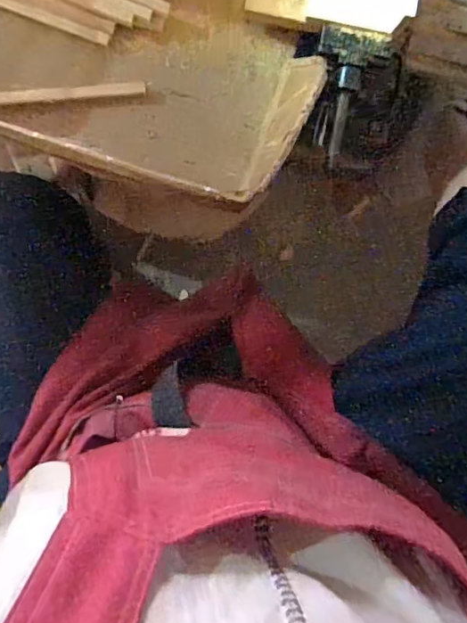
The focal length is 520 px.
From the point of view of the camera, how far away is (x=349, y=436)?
46.9 cm

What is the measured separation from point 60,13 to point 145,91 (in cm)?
11.0

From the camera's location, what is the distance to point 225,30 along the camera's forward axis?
493mm

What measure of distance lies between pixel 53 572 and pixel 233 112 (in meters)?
0.419

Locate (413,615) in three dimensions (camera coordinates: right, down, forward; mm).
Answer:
(78, 131, 256)

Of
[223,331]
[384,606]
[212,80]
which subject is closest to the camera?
[384,606]

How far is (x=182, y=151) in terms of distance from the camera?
1.628 ft

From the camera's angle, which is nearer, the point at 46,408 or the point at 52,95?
the point at 52,95

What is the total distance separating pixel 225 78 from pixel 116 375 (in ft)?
1.072

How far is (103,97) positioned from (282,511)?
0.399 m

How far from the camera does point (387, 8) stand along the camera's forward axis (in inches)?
17.59

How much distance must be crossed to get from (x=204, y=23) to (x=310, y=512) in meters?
0.449

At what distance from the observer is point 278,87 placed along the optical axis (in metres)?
0.500

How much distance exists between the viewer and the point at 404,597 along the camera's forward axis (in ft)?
0.855

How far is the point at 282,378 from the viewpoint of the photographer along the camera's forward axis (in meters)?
0.523

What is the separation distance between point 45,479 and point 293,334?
301mm

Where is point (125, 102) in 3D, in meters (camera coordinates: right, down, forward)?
(-0.107, -0.206, 0.481)

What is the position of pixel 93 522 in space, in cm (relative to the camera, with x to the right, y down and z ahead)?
(-6.7, 9.5, 25.3)

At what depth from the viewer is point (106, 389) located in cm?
55.1

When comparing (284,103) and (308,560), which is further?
(284,103)

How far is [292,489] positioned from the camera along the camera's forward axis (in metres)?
0.291

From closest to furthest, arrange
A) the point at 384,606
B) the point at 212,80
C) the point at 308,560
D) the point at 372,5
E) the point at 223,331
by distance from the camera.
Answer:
the point at 384,606 → the point at 308,560 → the point at 372,5 → the point at 212,80 → the point at 223,331
